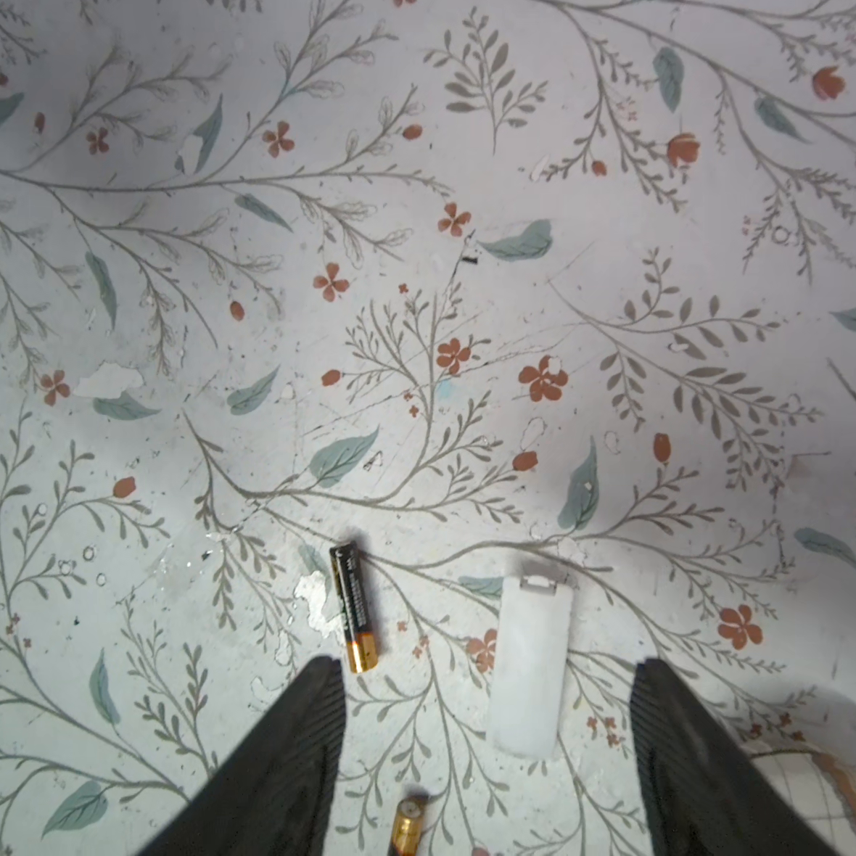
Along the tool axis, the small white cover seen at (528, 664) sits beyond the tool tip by 52 millimeters.
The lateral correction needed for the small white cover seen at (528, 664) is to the right.
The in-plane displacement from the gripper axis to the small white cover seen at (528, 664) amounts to 15 millimeters to the right and 63 millimeters down.
